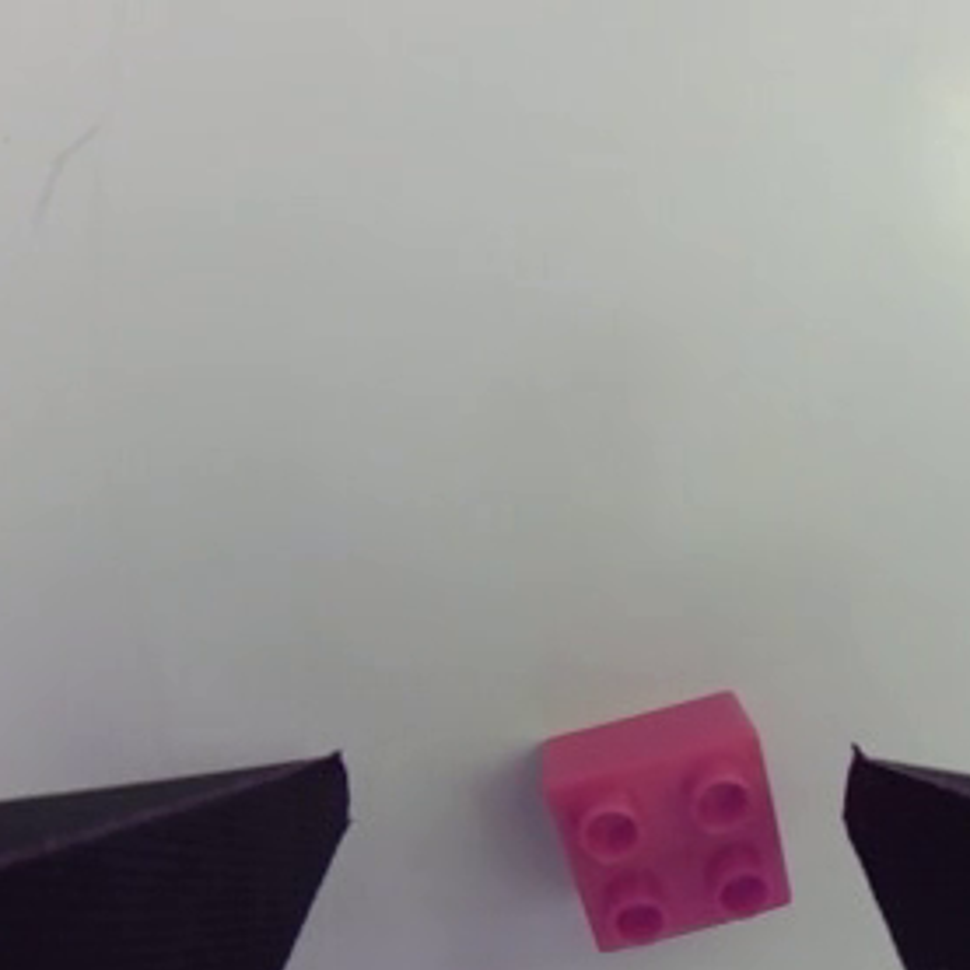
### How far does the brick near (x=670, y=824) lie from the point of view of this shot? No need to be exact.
0.11 metres or so.

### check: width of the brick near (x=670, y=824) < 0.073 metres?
yes

